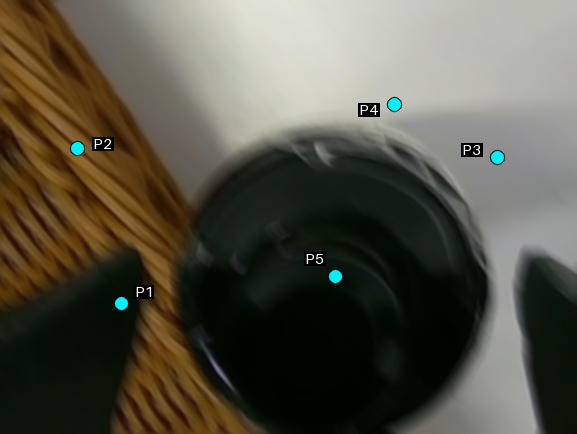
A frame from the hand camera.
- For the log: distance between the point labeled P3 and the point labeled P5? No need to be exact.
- Around 6 in
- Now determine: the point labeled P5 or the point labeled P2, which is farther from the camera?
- The point labeled P2
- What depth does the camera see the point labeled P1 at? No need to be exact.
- Around 6 in
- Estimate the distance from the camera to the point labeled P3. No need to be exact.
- Around 9 in
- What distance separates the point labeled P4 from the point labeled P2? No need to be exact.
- Around 4 in
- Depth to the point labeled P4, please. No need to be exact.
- Around 9 in
